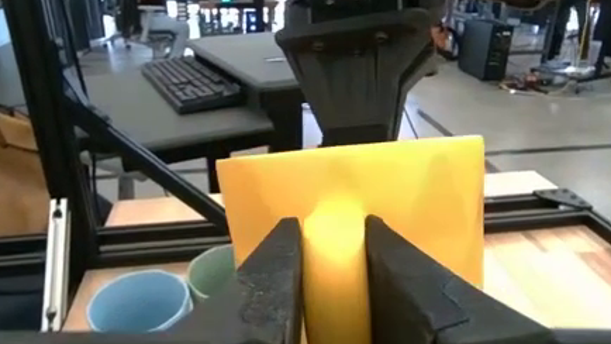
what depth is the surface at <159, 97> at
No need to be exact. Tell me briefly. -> The depth of the surface at <159, 97> is 108 centimetres.
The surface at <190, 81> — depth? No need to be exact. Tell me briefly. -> Looking through the camera, the surface at <190, 81> is about 110 centimetres away.
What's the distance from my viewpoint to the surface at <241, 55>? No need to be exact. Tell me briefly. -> The range from the camera to the surface at <241, 55> is 114 centimetres.
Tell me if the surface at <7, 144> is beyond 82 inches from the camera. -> no
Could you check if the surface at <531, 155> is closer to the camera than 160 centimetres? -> no
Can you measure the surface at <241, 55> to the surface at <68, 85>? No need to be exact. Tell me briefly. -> Measured point to point, the surface at <241, 55> and the surface at <68, 85> are 68 centimetres apart.
